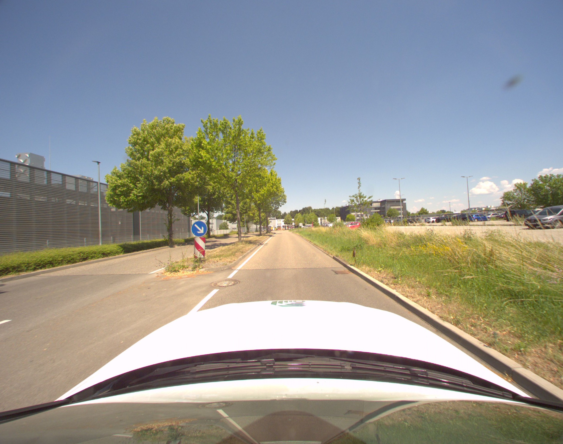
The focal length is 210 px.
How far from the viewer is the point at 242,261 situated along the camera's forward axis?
8.78m

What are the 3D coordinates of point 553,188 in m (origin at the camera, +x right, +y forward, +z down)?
(57.74, 45.41, -6.97)

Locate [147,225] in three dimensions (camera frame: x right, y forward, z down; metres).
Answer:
(-21.15, 32.27, 0.76)

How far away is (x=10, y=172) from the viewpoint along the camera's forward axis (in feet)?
53.5

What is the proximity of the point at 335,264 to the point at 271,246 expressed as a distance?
8.08 metres

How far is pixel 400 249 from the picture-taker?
771 cm

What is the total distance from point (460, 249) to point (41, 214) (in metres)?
28.6

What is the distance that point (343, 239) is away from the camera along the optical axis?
13039 mm

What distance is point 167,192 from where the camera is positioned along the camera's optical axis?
17999 millimetres

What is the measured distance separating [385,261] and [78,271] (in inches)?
419

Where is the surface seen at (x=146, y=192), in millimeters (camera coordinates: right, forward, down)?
(-9629, 14571, -1948)

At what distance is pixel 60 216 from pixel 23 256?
1129 cm

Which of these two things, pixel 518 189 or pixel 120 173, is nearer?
pixel 120 173

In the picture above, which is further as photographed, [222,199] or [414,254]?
[222,199]

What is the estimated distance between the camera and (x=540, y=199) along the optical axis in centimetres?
4627

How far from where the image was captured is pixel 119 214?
27.0 metres

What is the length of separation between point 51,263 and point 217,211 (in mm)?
18598

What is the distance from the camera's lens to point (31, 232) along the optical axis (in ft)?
57.3

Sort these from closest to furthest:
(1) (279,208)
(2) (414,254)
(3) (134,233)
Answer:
1. (2) (414,254)
2. (3) (134,233)
3. (1) (279,208)

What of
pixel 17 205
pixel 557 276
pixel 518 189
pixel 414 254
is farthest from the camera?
pixel 518 189

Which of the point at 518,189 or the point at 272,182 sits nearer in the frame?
the point at 272,182

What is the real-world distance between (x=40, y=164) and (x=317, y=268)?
32372 mm

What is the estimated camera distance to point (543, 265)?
4141 millimetres
